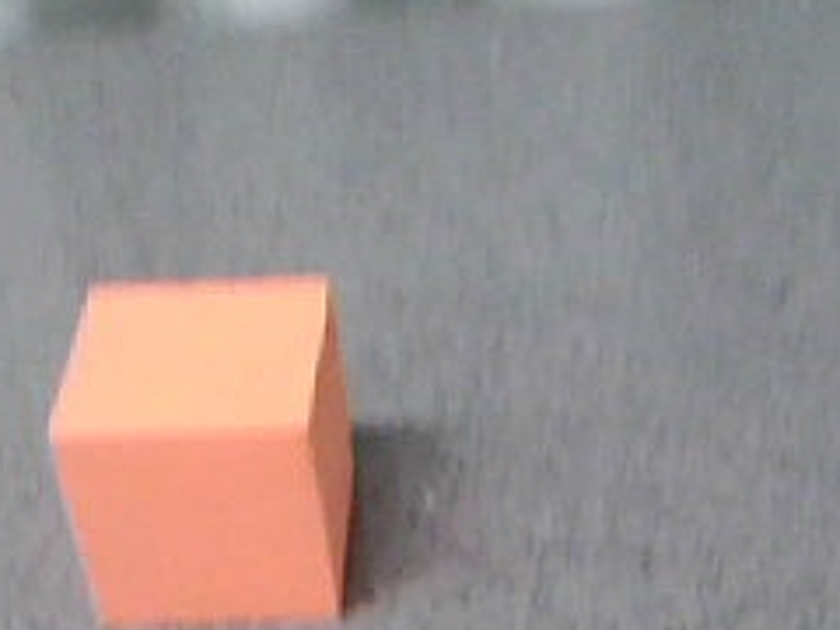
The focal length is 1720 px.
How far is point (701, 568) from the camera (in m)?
0.425
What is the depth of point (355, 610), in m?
0.427
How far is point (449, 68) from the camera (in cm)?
63.3
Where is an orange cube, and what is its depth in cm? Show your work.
Location: (204, 456)
Edges: (194, 280), (208, 619)
Apparent size = √((208 - 194)² + (619 - 280)²) = 339 px
Physical size ≈ 8.4 cm
Distance = focal length · physical size / apparent size = 1720 · 8.4 / 339 = 42.6 cm
